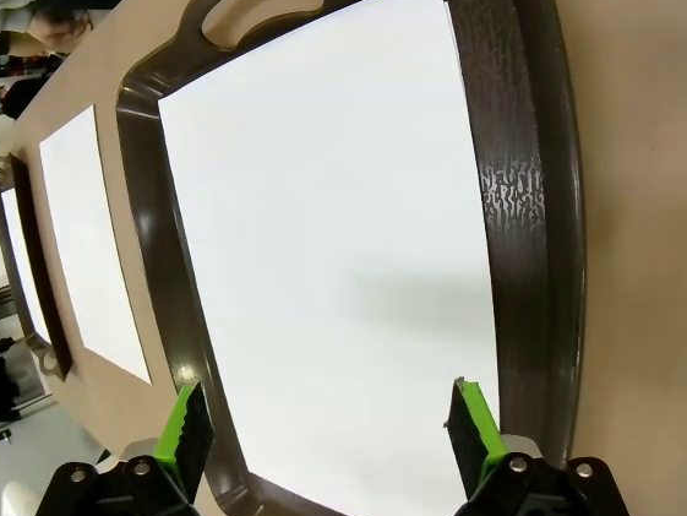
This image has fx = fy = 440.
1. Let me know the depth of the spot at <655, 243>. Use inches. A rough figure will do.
5 in.
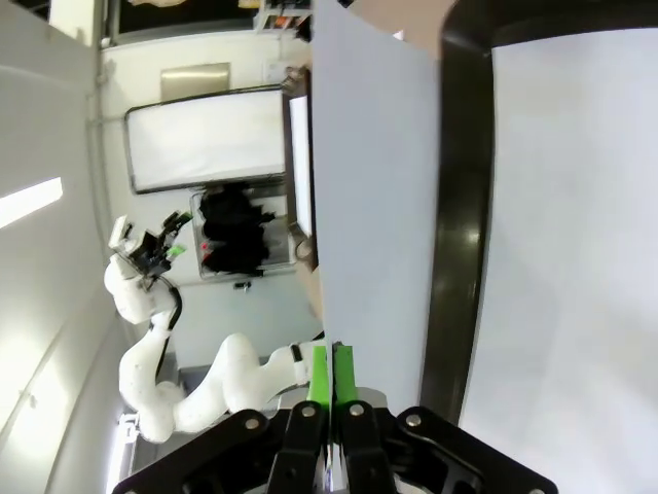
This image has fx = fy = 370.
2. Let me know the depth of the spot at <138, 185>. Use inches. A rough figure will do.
156 in.
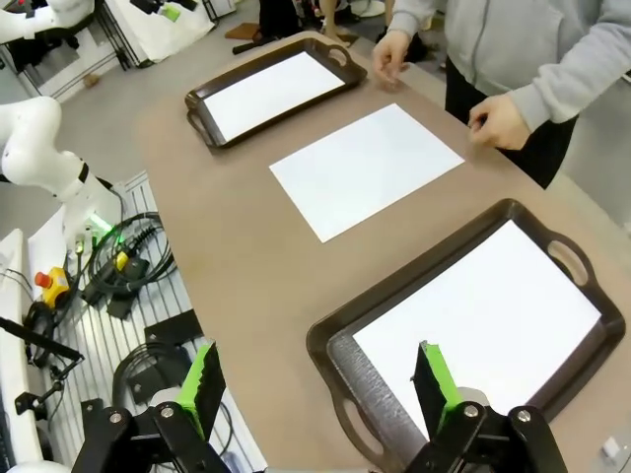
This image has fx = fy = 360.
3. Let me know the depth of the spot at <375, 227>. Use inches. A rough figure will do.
22 in.
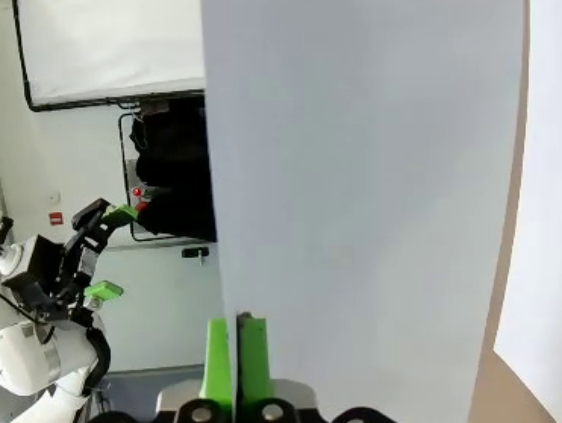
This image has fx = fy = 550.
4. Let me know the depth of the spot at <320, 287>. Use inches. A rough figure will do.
7 in.
